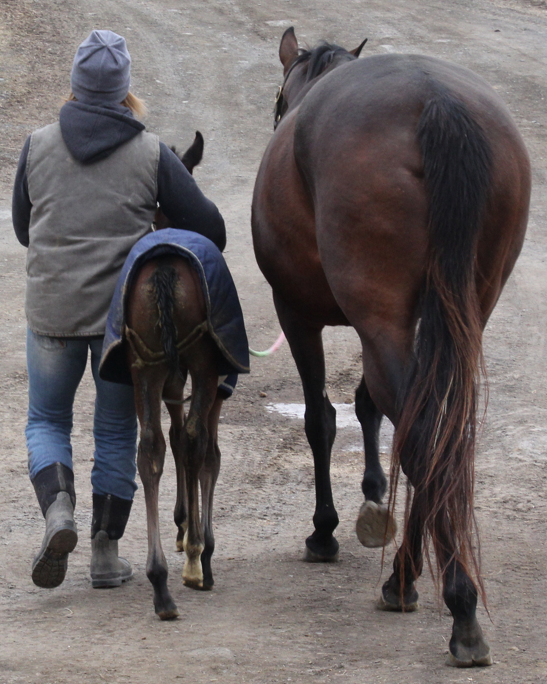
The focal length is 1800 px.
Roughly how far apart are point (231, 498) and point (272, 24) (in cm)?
2378

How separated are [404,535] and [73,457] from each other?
3.74 metres

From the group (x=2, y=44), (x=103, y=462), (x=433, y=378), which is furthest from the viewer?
(x=2, y=44)

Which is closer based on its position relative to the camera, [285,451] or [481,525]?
[481,525]

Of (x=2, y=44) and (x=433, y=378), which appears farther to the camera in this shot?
(x=2, y=44)

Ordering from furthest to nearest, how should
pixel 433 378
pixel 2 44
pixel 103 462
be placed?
1. pixel 2 44
2. pixel 103 462
3. pixel 433 378

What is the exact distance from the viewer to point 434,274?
18.7 feet

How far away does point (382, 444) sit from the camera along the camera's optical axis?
9.97 meters

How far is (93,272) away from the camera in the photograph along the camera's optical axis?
254 inches

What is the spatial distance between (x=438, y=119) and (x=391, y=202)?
0.98 ft

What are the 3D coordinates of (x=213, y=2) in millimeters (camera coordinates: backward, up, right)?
(-33719, 6335, -1128)

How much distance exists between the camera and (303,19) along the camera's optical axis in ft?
103

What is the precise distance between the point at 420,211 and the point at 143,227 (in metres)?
1.33

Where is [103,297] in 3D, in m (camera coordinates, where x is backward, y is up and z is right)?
(-6.52, 0.16, -0.62)

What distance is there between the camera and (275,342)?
12.3m

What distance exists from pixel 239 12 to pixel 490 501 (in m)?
25.3

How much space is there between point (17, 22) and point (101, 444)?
23.8m

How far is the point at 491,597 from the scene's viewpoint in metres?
6.69

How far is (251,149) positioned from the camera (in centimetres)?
2207

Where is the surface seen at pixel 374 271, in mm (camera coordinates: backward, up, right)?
(-5824, 227, 327)

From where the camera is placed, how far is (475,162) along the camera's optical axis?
5.72 metres

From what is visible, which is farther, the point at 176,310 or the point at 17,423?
the point at 17,423

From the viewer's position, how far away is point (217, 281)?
245 inches
